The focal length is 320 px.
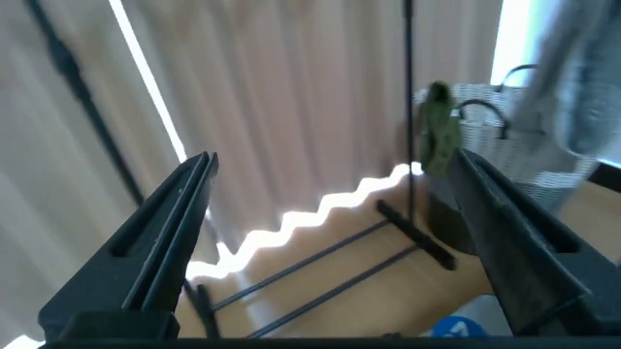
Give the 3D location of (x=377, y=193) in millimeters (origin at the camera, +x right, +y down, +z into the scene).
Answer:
(293, 71, 1313)

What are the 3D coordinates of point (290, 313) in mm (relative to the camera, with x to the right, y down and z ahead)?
(-52, 408, 928)

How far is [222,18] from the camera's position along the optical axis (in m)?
0.81

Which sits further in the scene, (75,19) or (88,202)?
(88,202)

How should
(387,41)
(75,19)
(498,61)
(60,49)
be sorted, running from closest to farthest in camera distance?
1. (60,49)
2. (75,19)
3. (387,41)
4. (498,61)

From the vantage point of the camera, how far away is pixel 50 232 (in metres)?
0.85

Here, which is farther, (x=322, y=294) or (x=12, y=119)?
(x=322, y=294)

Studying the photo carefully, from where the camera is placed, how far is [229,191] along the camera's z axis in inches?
41.61

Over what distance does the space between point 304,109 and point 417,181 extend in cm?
48.8

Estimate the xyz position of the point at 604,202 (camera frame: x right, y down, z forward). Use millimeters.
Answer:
(1073, 91, 1116)

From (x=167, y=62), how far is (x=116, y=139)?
0.25m

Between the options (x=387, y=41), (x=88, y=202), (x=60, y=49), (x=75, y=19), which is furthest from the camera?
(x=387, y=41)

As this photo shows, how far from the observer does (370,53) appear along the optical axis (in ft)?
3.46

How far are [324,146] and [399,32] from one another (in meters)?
0.47

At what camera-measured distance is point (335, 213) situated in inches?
49.44

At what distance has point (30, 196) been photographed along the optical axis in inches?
31.01

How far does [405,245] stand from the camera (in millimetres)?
1071

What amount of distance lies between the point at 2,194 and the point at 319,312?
878mm

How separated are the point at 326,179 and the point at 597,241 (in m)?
0.91

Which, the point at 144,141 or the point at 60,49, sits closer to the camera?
the point at 60,49

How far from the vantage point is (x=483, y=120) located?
78.2 cm

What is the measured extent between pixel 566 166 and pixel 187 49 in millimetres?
977

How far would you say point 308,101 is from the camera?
103.0cm
